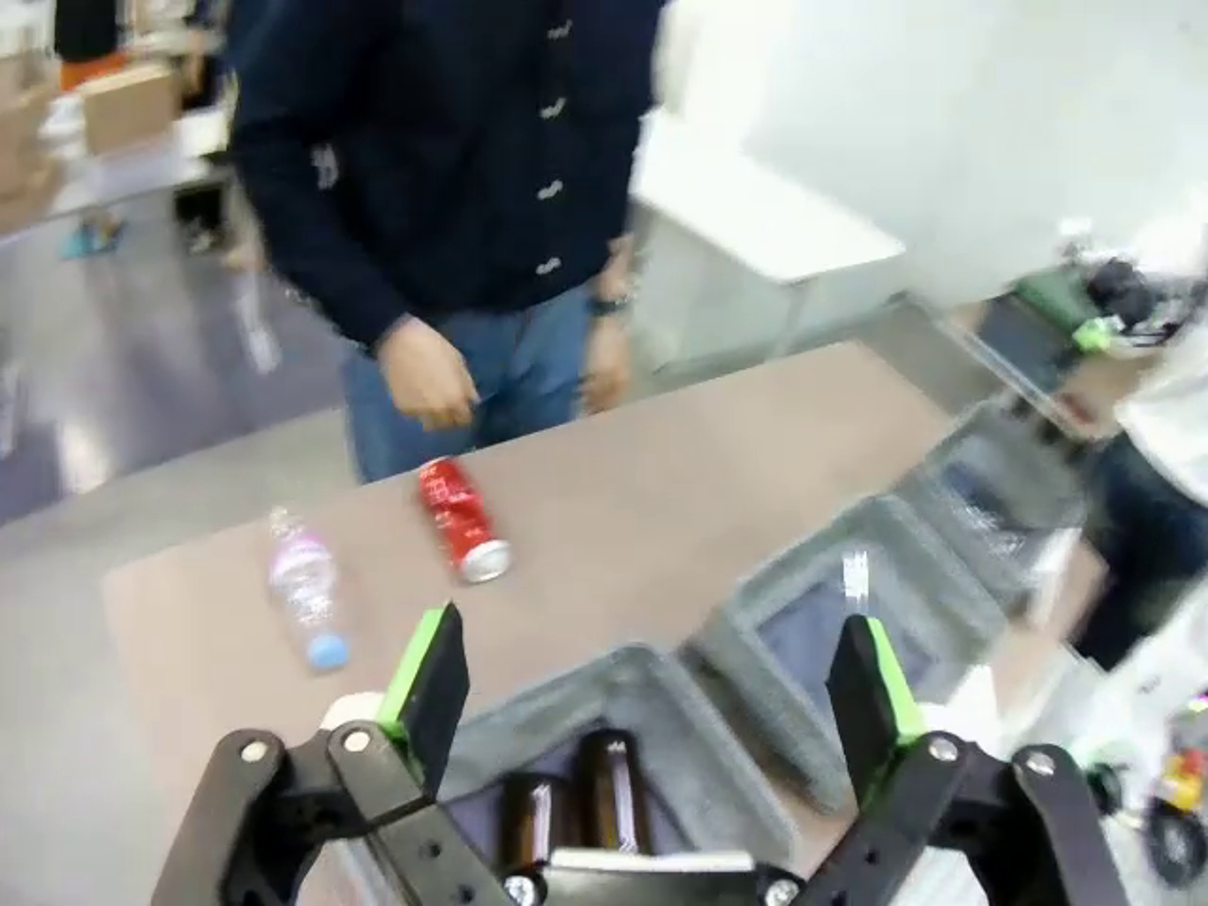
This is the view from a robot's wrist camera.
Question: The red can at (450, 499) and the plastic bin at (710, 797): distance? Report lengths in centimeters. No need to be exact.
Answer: roughly 37 centimeters

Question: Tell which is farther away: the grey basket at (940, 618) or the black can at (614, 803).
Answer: the grey basket

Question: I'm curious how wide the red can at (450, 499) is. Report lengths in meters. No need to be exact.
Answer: roughly 0.05 meters

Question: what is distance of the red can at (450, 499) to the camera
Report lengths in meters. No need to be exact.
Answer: roughly 0.66 meters

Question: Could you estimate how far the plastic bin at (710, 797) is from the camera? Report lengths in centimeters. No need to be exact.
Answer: roughly 50 centimeters

